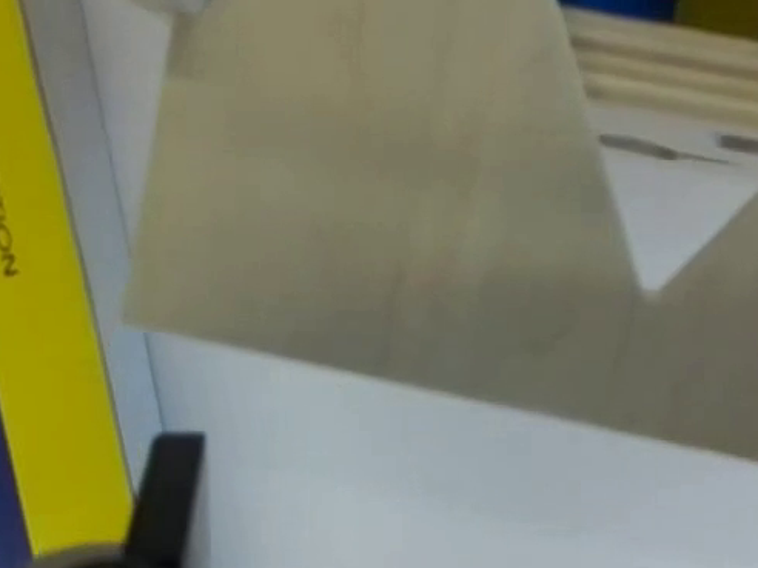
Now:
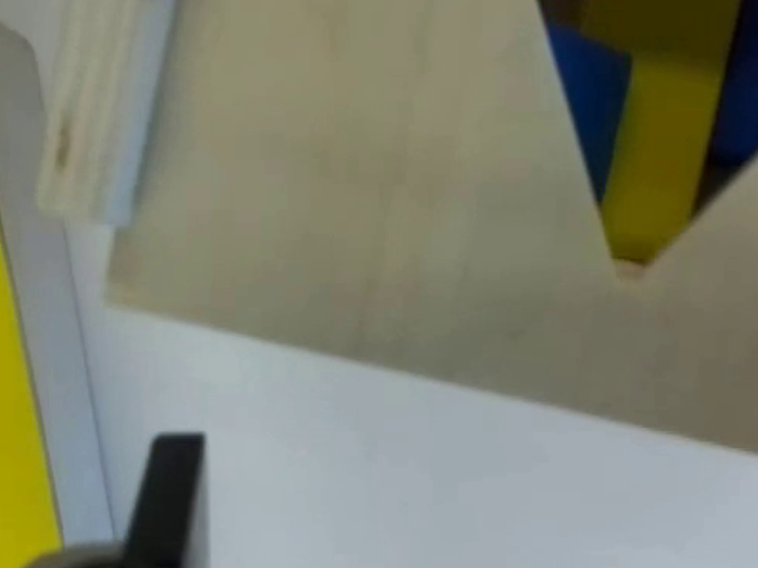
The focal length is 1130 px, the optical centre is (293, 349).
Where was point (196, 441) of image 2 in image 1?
on the gripper
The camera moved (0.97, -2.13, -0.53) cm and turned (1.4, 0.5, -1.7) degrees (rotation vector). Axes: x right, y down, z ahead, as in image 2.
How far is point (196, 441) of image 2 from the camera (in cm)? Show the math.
In image 1: it moves with the camera, so can't triangulate
Estimated depth ~ 15.2 cm
